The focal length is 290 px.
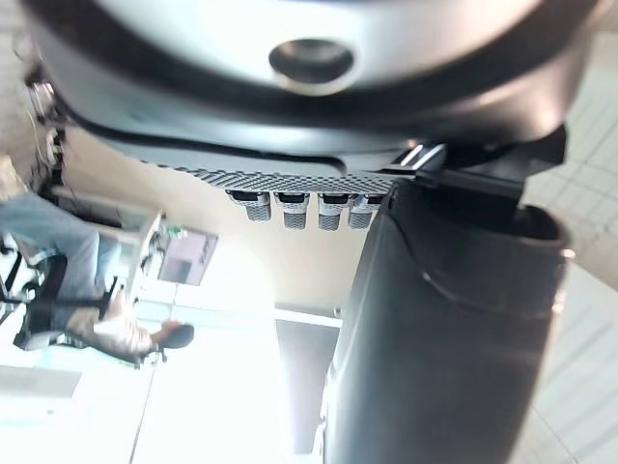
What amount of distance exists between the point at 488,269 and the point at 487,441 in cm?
3.6

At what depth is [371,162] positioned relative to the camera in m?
0.057

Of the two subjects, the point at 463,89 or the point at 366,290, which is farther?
the point at 366,290

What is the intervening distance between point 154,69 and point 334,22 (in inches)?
1.11

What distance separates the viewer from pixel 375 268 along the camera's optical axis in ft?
0.217

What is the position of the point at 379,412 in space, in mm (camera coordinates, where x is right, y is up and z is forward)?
(13, -36, 64)

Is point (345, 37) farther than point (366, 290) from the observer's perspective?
No

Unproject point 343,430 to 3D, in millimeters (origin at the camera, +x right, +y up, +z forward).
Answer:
(5, -46, 72)

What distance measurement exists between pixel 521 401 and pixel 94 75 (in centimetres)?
9.6

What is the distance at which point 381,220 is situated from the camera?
0.067 metres

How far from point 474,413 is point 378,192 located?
5.5cm

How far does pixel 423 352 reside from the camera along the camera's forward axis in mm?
57

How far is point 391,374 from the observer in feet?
0.199

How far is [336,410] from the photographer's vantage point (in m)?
0.075

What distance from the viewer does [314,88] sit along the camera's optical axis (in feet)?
0.145

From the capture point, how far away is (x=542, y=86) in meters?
0.043

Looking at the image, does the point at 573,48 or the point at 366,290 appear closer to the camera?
the point at 573,48

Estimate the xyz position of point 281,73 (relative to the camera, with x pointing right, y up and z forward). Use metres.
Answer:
(-0.006, 0.026, 0.043)

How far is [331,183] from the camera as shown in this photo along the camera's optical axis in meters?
0.076

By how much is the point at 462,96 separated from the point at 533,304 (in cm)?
3.9
